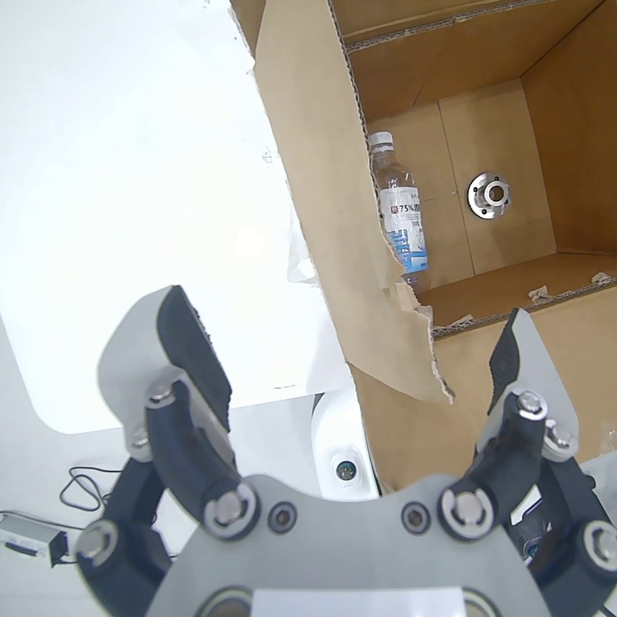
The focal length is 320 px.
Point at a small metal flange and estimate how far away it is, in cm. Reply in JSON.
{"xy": [488, 192], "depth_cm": 38.5}
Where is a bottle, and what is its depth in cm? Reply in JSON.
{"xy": [395, 183], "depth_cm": 33.1}
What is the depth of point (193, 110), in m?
0.368
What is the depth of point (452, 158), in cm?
38.6
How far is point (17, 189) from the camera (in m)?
0.370
